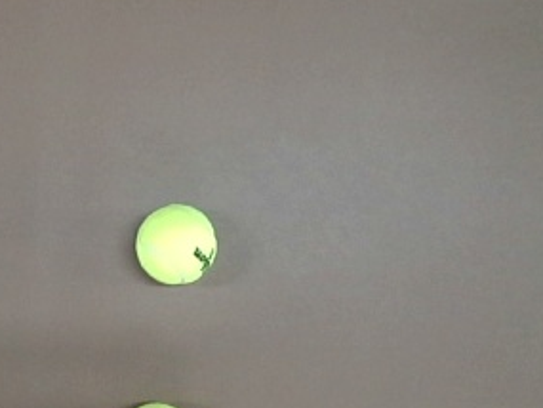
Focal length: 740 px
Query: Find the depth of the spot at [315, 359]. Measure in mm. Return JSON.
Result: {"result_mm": 661}
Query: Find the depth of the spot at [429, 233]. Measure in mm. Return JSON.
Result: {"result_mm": 684}
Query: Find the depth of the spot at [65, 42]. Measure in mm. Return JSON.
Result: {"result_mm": 650}
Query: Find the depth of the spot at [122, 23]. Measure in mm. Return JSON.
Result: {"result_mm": 659}
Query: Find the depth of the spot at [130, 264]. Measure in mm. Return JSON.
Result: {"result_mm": 644}
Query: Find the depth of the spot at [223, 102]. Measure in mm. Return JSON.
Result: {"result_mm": 666}
